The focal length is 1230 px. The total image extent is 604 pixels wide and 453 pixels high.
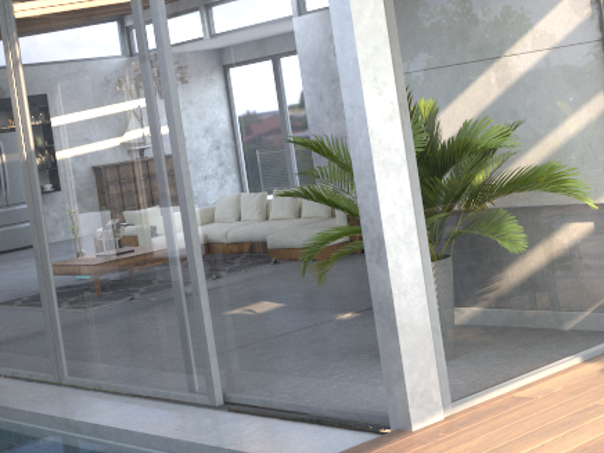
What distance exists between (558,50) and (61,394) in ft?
12.7

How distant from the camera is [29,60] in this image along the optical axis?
8053 millimetres

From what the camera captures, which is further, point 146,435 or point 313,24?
point 146,435

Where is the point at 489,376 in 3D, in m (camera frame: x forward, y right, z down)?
(6.12, 0.93, 0.74)

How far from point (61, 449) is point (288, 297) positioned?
1.54 metres

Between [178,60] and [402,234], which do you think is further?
[178,60]

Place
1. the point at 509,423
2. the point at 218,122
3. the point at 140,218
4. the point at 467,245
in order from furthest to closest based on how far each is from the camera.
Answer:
the point at 140,218 > the point at 218,122 > the point at 467,245 > the point at 509,423

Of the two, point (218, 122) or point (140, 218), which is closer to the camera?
point (218, 122)

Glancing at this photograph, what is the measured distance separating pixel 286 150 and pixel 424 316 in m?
1.14

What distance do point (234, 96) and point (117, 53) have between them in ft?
3.43

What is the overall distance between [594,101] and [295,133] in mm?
1754

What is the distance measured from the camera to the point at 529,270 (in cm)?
632

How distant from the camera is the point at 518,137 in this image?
6.29m

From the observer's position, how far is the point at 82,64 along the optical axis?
753cm

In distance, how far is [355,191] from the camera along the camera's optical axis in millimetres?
5883

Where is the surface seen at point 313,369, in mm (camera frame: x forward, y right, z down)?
(6377, 65, 722)

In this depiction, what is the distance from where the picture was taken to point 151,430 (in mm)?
6726

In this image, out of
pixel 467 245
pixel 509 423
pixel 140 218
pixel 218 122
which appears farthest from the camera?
pixel 140 218

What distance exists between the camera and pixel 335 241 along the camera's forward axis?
239 inches

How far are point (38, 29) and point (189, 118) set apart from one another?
1.60 metres

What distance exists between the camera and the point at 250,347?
6792 millimetres

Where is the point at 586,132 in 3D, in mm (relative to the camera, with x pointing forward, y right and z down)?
(6639, 1563, -513)

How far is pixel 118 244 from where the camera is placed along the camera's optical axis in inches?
297
